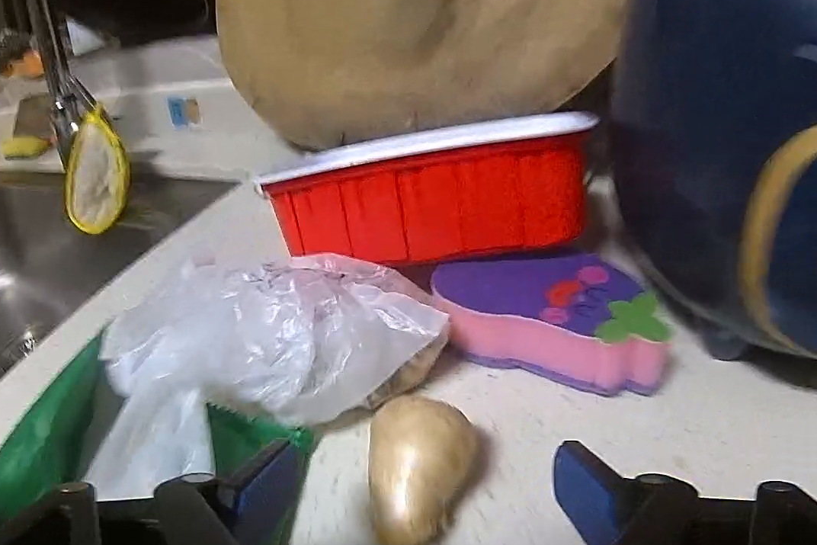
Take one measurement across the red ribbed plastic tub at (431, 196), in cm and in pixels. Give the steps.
True span ≈ 15.3 cm
Edges: (274, 216), (586, 176)
Span in the image = √((586 - 274)² + (216 - 176)²) = 315 px
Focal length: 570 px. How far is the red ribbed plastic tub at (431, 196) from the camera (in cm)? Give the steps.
Depth = focal length × true span / span in the image = 570 × 15.3 / 315 = 27.7 cm
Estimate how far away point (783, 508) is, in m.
0.072
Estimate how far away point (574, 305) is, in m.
0.238
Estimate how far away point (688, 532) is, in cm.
7.5
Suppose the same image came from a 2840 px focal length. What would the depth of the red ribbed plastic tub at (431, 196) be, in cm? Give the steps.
Depth = focal length × true span / span in the image = 2840 × 15.3 / 315 = 137.9 cm
